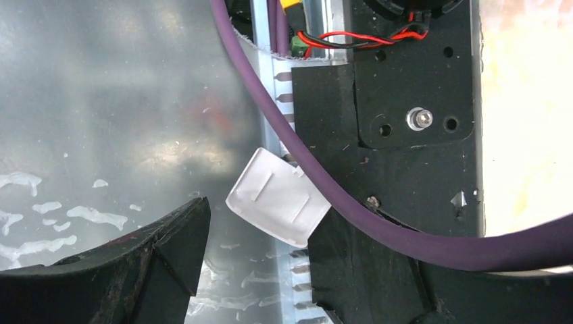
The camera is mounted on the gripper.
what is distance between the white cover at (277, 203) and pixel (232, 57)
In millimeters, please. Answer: Approx. 78 mm.
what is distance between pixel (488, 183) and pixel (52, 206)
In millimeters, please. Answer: Approx. 247 mm.
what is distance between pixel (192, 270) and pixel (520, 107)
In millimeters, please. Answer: Approx. 210 mm.
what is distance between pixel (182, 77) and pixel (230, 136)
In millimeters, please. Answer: Approx. 38 mm.
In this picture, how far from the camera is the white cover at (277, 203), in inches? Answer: Approx. 6.1 in.
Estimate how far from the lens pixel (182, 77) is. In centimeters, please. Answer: Approx. 14.9 cm.
